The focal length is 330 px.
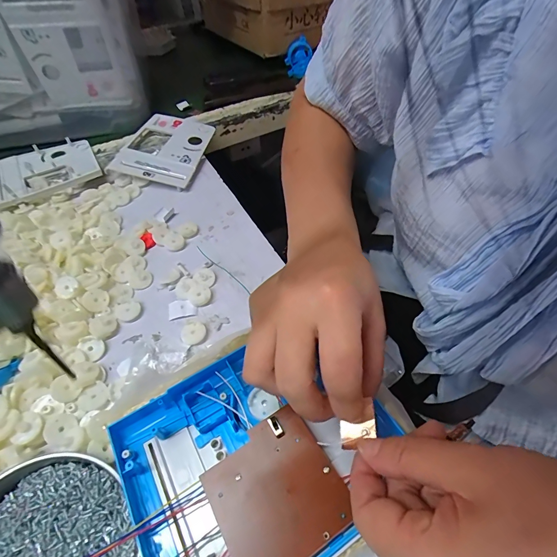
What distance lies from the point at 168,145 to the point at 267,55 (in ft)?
1.06

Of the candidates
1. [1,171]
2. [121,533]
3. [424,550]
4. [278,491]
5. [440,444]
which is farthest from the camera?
[1,171]

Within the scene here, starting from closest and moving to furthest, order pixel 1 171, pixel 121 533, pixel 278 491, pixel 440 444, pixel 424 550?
pixel 424 550
pixel 440 444
pixel 278 491
pixel 121 533
pixel 1 171

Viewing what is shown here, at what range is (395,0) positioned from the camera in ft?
0.71

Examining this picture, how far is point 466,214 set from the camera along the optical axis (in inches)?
8.17

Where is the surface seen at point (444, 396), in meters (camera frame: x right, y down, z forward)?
(0.148, 0.105, 0.297)

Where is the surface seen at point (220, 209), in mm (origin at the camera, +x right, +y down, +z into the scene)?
(-73, -87, 421)

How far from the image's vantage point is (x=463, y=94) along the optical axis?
0.672 ft

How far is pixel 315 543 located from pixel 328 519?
13 millimetres

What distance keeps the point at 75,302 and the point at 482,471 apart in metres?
0.34

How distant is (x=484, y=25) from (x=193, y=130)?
16.76 inches

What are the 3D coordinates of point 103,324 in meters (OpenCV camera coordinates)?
(-0.168, 0.044, 0.319)

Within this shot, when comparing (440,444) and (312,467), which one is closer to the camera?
(440,444)

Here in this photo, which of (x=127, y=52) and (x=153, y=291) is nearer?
(x=153, y=291)

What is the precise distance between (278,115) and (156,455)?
1.805ft

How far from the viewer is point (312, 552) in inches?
7.13

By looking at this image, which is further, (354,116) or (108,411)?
(354,116)

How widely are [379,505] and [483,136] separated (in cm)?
20.8

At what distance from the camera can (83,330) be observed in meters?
0.31

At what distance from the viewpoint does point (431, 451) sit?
159 mm

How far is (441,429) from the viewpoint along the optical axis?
185mm

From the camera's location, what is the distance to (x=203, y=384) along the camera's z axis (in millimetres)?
243

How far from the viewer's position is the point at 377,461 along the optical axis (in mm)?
173
